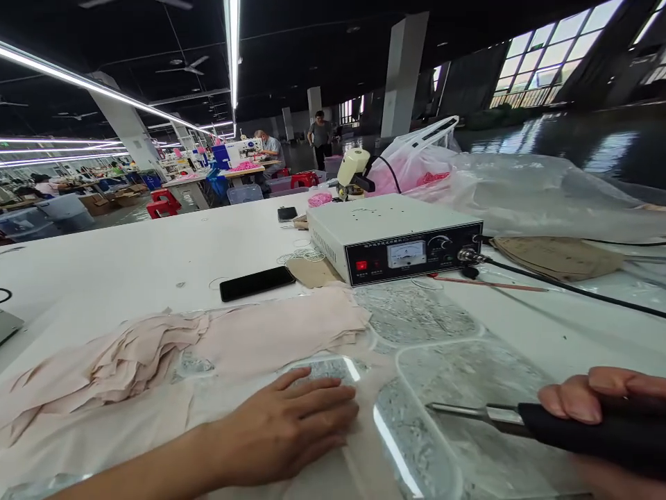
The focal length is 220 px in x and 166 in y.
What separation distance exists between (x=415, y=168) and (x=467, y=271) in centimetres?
54.3

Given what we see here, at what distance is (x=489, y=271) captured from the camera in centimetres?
53.2

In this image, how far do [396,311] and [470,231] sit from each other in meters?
0.248

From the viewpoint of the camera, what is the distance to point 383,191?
89.7 cm

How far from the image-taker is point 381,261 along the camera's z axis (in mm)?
447

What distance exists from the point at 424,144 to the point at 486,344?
805 millimetres

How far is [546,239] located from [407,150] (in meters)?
0.524

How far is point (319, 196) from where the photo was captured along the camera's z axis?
3.101 ft

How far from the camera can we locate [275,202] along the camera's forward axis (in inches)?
38.31

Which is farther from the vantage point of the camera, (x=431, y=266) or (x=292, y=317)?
(x=431, y=266)

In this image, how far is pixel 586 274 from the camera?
508 millimetres

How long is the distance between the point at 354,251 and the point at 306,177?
3.877 m

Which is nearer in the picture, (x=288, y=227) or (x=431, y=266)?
(x=431, y=266)

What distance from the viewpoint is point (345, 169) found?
85.0 cm

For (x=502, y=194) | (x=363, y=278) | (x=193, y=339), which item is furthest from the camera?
(x=502, y=194)

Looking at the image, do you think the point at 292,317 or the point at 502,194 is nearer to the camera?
the point at 292,317

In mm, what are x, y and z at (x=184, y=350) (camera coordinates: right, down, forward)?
(-237, 217, 302)

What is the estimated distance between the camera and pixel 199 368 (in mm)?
279

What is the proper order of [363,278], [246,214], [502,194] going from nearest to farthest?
[363,278], [502,194], [246,214]

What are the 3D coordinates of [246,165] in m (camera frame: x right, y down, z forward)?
(-1.188, -1.548, 2.804)

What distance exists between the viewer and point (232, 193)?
9.640 ft

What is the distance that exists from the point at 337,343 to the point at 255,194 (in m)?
3.266

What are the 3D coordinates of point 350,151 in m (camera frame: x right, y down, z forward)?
(0.050, -0.469, 0.833)
